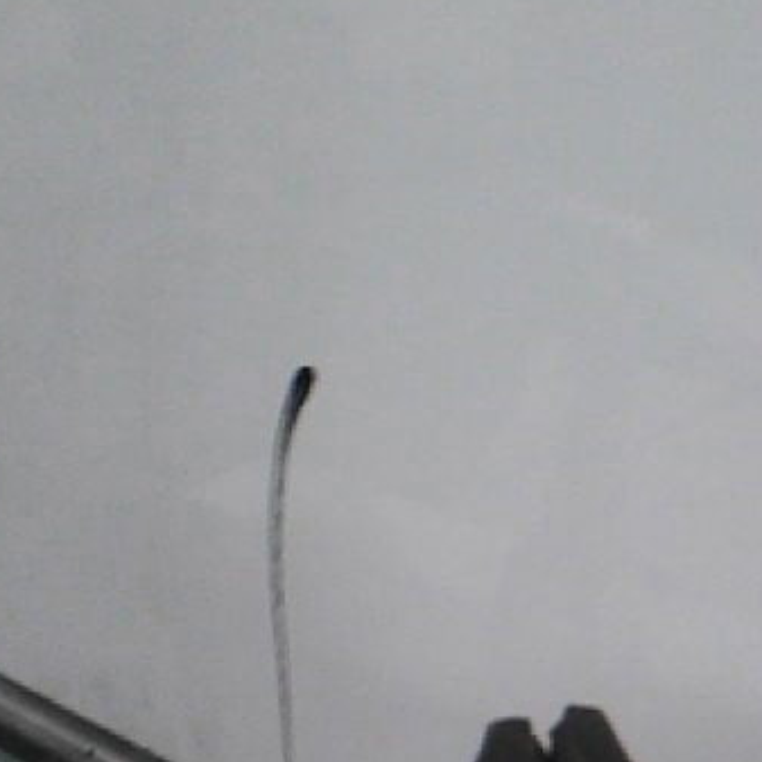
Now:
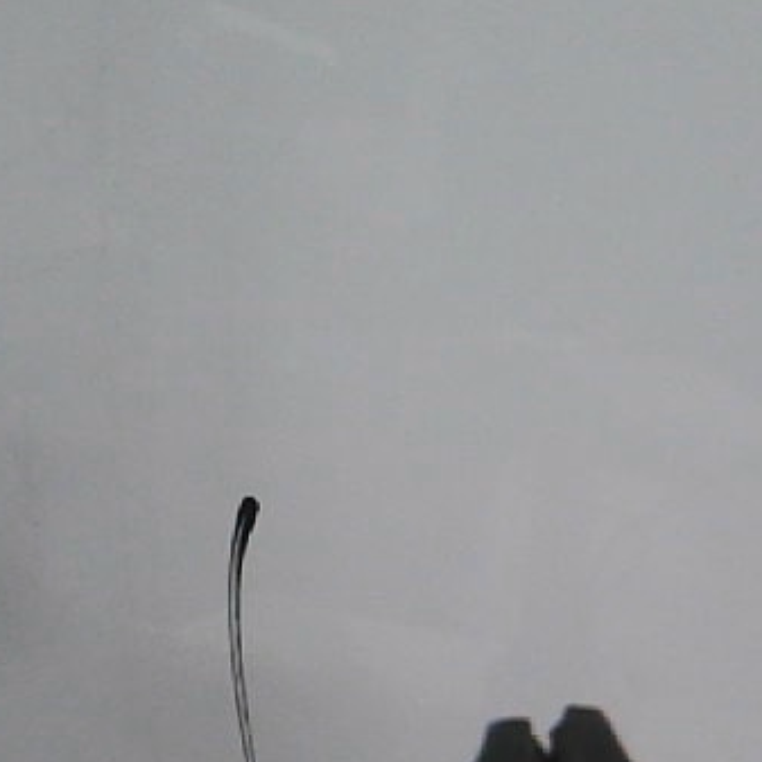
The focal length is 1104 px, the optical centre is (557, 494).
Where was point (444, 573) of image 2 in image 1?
[509, 463]
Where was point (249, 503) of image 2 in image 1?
[305, 372]
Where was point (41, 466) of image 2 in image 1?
[74, 308]
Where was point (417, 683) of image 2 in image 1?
[467, 579]
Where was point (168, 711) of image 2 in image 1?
[195, 581]
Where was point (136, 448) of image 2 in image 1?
[179, 296]
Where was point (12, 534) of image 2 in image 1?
[38, 379]
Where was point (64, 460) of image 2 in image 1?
[99, 302]
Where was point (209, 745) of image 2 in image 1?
[236, 621]
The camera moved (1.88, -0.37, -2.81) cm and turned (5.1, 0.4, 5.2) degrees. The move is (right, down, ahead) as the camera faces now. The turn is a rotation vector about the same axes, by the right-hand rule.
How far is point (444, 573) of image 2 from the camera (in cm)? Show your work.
In image 1: (509, 463)
Lens distortion: small
With the camera's turn undone = (509, 463) rotated by (-5.1, -0.4, -5.2) degrees = (503, 566)
Shift in x = 503 - 444 = 59 px
Pixels from centre = 503 - 557 = -54 px
Depth = (focal length * move right - pixels from centre * move ahead) / shift = (1104 * 1.88 - (-54) * (-2.81)) / 59 = (2075.52 - 151.74) / 59 = 1923.78 / 59 = 32.6 cm
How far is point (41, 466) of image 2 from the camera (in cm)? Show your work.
In image 1: (74, 308)
Lens distortion: small
With the camera's turn undone = (74, 308) rotated by (-5.1, -0.4, -5.2) degrees = (59, 452)
Shift in x = 59 - 41 = 18 px
Pixels from centre = 59 - 557 = -498 px
Depth = (focal length * move right - pixels from centre * move ahead) / shift = (1104 * 1.88 - (-498) * (-2.81)) / 18 = (2075.52 - 1399.38) / 18 = 676.14 / 18 = 37.6 cm
